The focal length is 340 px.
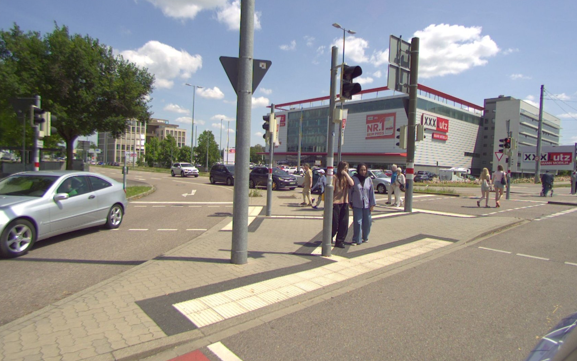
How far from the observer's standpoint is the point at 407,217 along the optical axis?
10880 mm

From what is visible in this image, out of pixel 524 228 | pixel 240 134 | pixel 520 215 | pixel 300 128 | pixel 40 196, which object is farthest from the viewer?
pixel 300 128

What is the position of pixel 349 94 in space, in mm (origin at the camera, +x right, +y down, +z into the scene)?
(1026, -1383, 5679)

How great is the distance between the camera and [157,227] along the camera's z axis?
836 cm

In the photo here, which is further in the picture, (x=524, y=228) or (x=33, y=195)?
(x=524, y=228)

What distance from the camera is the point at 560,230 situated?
28.0 feet

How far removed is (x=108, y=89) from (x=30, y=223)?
19.3m

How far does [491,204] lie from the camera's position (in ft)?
48.4

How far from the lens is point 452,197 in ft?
58.6

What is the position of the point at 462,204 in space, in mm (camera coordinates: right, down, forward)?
(7439, 985, 14710)

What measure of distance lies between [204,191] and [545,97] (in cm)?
4397

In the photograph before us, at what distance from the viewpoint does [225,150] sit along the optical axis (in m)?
75.7

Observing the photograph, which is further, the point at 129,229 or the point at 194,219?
the point at 194,219

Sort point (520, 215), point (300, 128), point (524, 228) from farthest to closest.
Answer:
point (300, 128) > point (520, 215) > point (524, 228)

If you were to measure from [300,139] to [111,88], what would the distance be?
46.2 metres

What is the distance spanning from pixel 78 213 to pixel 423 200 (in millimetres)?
13984

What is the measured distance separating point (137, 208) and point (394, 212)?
9.20 m

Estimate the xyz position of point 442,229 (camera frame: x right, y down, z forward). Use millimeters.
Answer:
(3728, 1138, 8348)

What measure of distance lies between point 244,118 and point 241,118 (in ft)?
0.19

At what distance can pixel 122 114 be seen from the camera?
24.5 meters

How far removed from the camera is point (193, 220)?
960cm

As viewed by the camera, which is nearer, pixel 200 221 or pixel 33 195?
pixel 33 195

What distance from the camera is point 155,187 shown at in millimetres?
22917
